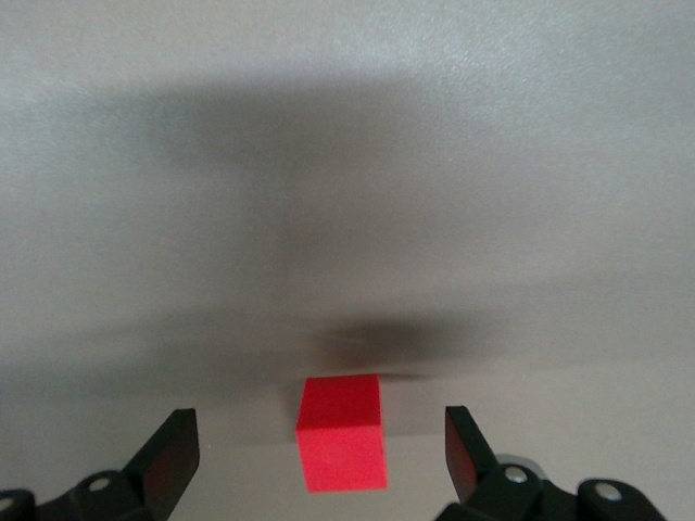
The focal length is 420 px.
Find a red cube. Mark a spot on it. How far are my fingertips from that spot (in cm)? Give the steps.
Where the fingertips would meet: at (322, 415), depth: about 16.4 cm
Red cube: at (339, 431), depth: about 16.8 cm
Ahead = object depth - fingertip depth = 16.8 - 16.4 = 0.4 cm
Right of the fingertips: about 0.6 cm
Down from the fingertips: about 0.8 cm
Total distance = sqrt(ahead^2 + right^2 + down^2) = sqrt(0.4^2 + 0.6^2 + 0.8^2) = 1.1 cm
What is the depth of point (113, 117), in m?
0.158
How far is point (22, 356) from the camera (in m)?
0.198
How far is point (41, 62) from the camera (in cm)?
15.1
